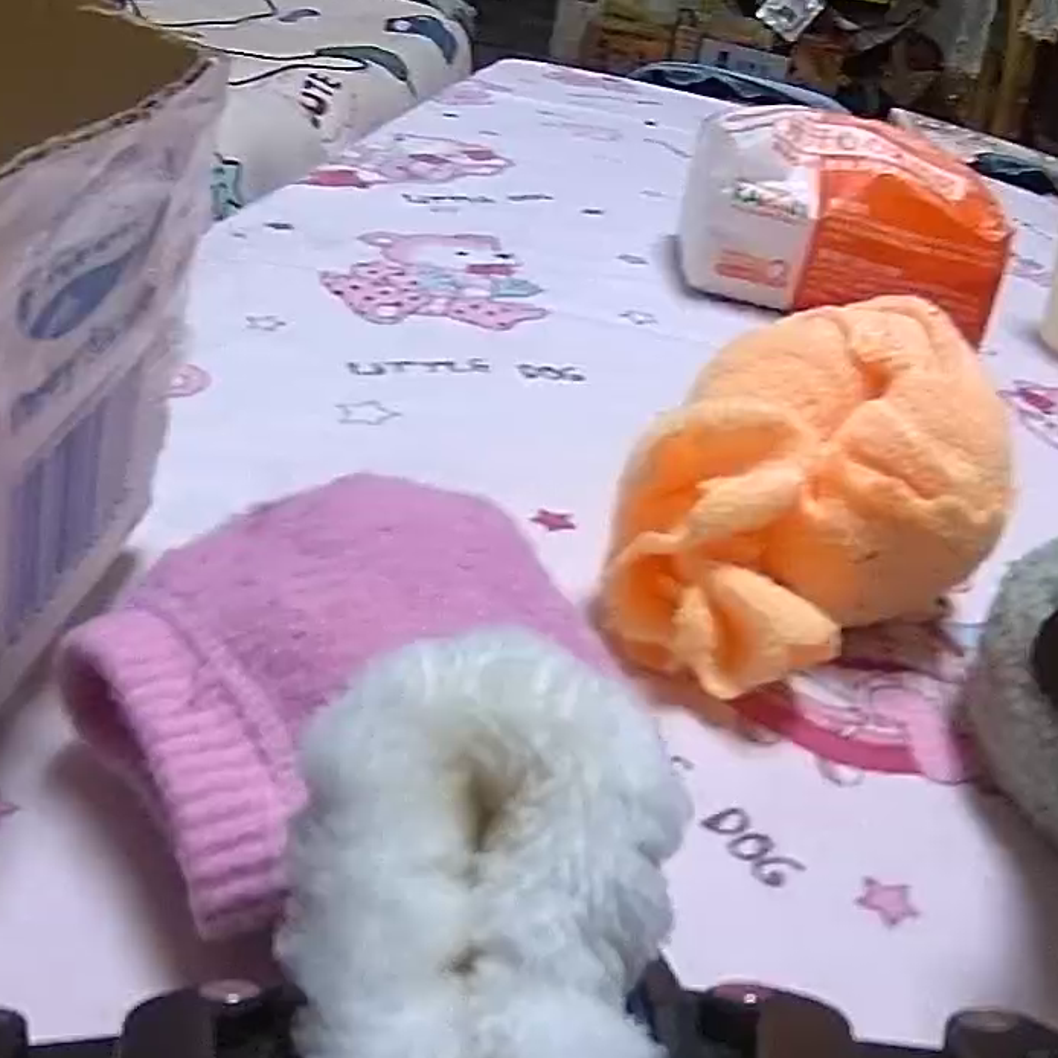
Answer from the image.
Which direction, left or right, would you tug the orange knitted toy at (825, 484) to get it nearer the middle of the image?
Left.
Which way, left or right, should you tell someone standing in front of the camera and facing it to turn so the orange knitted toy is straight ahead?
Left.
